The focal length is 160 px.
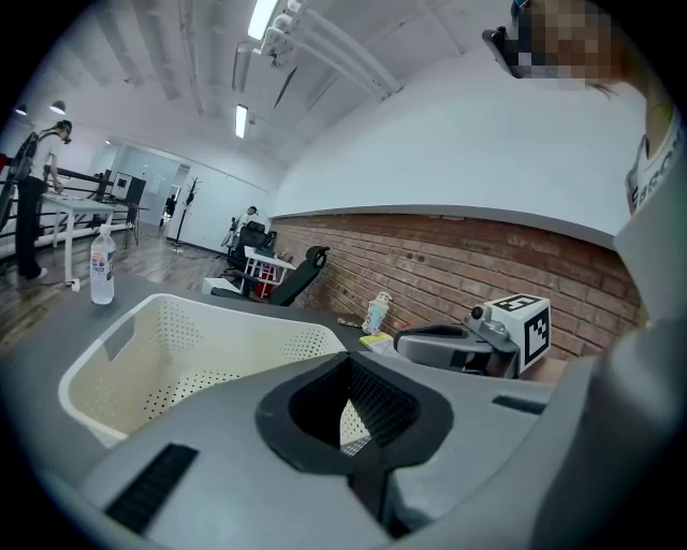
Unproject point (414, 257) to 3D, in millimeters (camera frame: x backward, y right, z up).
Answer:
(-809, 370, 81)

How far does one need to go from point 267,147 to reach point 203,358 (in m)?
5.067

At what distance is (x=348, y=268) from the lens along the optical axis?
1198 mm

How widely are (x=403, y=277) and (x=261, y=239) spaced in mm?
2981

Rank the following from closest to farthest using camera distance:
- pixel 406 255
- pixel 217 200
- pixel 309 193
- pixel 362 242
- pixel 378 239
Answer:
1. pixel 406 255
2. pixel 378 239
3. pixel 362 242
4. pixel 309 193
5. pixel 217 200

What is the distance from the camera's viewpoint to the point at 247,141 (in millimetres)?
3294

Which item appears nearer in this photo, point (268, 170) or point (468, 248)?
point (468, 248)

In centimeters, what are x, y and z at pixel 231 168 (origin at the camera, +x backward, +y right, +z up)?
(-337.2, -299.8, 278.7)

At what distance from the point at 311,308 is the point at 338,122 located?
2.680 m

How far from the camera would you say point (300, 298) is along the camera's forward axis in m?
1.694

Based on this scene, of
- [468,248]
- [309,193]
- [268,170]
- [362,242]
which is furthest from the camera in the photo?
[268,170]

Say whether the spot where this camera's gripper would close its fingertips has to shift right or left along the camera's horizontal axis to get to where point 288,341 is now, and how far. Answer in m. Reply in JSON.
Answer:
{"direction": "left", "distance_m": 0.129}

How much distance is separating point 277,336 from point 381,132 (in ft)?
5.065

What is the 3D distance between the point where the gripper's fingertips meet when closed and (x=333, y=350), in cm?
23.3

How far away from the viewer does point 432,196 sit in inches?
25.54

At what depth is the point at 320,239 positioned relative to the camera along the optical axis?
1.652 metres

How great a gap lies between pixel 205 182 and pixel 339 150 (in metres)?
3.962

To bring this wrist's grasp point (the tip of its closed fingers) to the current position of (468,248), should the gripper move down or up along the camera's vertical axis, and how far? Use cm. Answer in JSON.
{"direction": "up", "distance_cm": 15.8}

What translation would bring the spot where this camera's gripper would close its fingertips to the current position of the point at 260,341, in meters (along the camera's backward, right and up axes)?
(-0.190, -0.181, -0.088)

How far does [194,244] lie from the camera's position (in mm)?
3382

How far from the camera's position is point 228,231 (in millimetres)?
3811

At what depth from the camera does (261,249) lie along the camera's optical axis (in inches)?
77.81

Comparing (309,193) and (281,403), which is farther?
(309,193)

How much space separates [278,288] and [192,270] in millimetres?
2291

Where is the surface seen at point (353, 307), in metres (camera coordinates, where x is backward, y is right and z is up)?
(-1.057, 0.064, -0.232)

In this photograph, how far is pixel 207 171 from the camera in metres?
3.053
